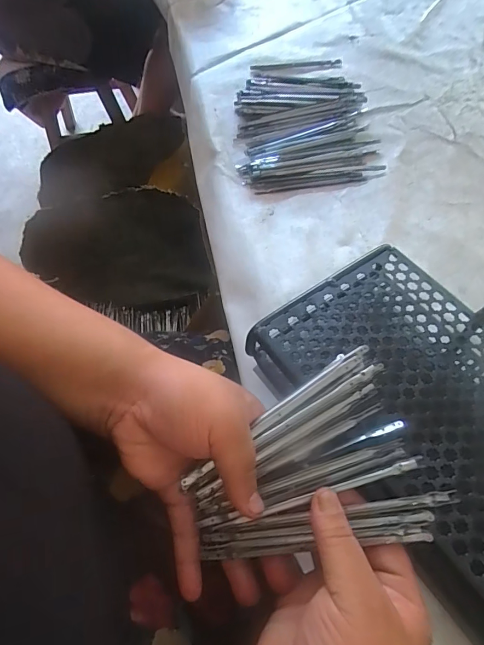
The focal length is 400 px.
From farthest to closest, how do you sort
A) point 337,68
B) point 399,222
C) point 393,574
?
point 337,68 → point 399,222 → point 393,574

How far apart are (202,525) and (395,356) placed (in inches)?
6.70

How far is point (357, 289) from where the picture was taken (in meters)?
0.32

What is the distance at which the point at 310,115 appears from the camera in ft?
1.68

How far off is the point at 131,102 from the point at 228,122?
0.93m

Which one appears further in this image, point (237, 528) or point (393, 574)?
point (237, 528)

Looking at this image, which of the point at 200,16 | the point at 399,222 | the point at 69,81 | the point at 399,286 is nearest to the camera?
the point at 399,286

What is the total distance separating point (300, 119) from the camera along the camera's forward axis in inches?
20.15

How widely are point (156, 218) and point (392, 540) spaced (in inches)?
30.40

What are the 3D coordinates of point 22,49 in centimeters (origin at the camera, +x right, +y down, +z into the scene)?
(-46.0, -57.2, 84.5)

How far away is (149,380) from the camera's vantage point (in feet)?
0.79

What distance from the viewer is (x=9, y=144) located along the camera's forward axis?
4.238 ft

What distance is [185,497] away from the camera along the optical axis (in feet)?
0.84

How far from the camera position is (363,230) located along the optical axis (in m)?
0.45

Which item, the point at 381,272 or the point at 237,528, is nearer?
the point at 237,528

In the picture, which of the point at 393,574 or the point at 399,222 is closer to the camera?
the point at 393,574

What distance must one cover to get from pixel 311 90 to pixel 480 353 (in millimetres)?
427

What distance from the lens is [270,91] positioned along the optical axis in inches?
21.30

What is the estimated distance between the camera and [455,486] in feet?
0.79

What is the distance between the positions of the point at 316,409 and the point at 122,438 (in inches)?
4.71

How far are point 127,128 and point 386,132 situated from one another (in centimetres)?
71.1

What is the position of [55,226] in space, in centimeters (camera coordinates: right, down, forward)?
(-40.3, -20.6, 86.9)

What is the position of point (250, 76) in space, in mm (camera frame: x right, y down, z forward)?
(12, -353, 579)
